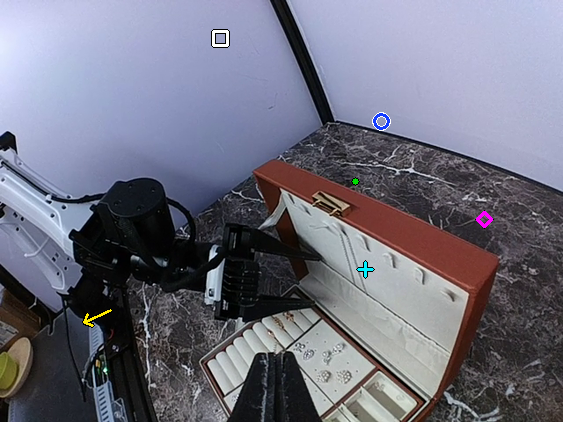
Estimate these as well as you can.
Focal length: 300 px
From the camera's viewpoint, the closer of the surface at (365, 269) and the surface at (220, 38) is the surface at (365, 269).
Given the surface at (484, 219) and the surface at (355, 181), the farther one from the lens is the surface at (355, 181).
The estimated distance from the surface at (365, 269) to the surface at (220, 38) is 26.5 in.
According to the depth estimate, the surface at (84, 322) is 23.5 in from the camera.
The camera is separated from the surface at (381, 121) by 27.8 in.
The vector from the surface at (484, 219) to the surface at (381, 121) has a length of 15.8 in.
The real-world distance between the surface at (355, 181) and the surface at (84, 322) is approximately 27.7 in.
